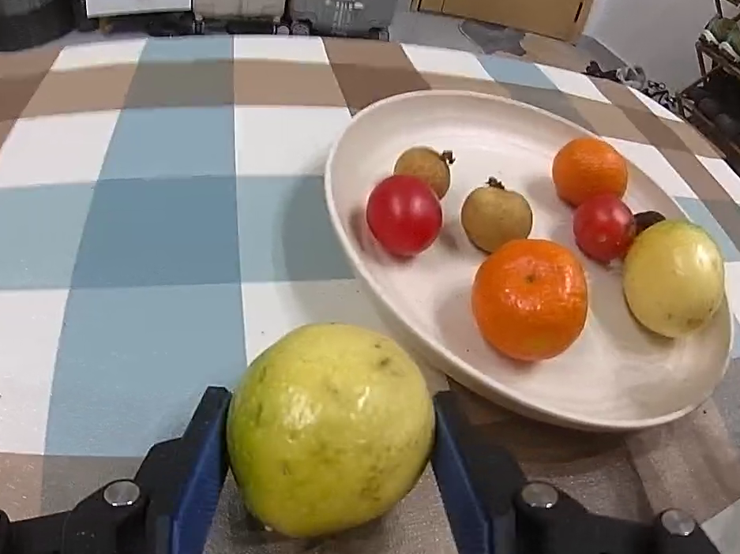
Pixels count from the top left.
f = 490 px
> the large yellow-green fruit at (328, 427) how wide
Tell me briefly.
46 millimetres
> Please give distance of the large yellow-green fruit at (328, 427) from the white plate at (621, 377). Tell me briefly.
About 137 millimetres apart.
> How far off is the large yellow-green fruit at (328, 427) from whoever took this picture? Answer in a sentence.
It's roughly 92 millimetres from the lens.
